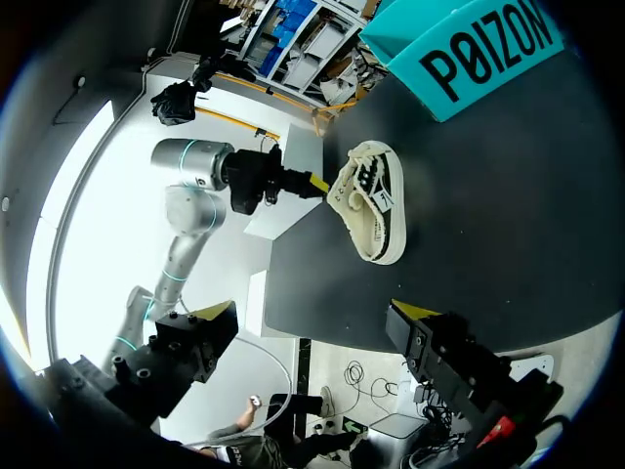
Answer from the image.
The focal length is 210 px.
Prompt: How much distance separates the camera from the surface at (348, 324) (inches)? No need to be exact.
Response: 15 in.

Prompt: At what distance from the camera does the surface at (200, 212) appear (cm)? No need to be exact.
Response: 37 cm.

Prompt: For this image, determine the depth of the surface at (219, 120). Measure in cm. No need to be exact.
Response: 178 cm.

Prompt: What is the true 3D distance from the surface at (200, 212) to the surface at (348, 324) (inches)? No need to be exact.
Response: 15 in.

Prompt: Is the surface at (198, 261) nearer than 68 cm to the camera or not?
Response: No.

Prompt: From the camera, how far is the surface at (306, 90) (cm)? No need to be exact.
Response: 218 cm.

